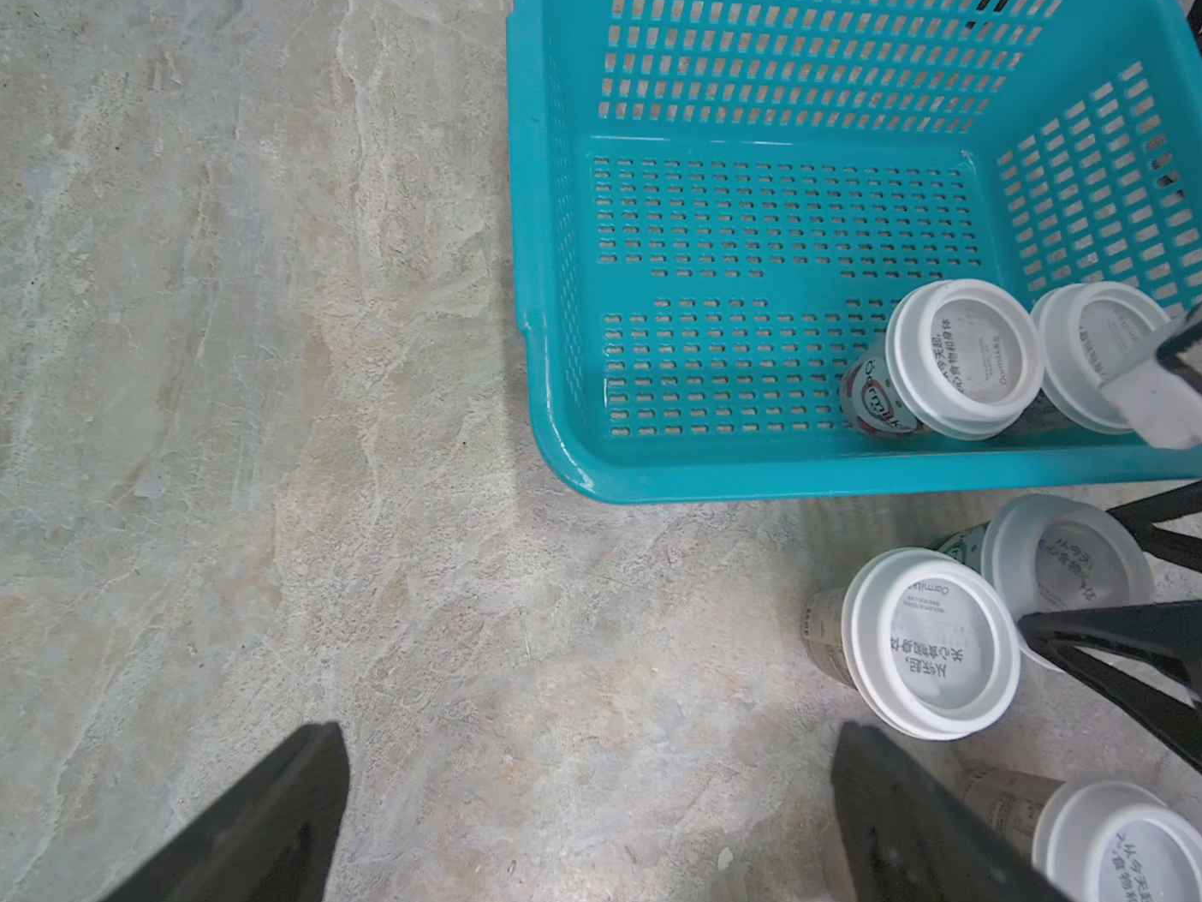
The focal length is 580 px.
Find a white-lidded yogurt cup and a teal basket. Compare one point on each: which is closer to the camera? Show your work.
White-lidded yogurt cup: at (1091, 320), depth: about 27.5 cm
Teal basket: at (818, 117), depth: about 35.4 cm
Depths: 27.5 < 35.4
Closer to the camera: white-lidded yogurt cup
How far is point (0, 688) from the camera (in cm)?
25.1
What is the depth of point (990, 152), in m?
0.380
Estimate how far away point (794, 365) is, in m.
0.336
